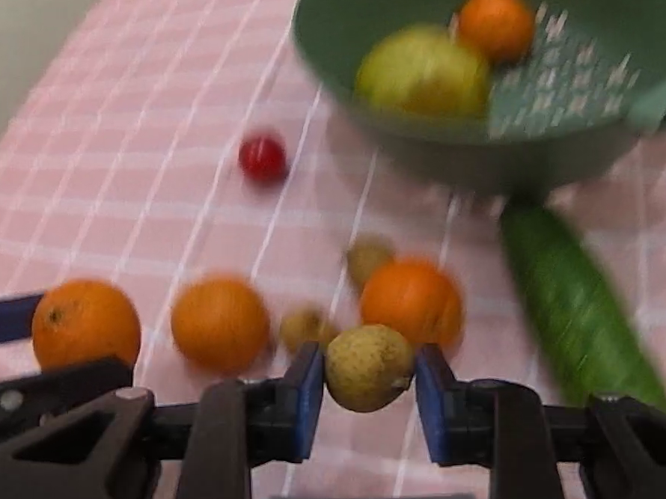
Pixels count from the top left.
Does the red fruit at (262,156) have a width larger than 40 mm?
no

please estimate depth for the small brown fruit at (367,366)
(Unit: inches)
5.2

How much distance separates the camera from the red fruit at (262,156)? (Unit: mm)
298

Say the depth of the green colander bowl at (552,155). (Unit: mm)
207

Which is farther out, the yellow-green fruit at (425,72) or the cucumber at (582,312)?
yellow-green fruit

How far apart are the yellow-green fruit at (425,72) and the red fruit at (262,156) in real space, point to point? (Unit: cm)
10.2

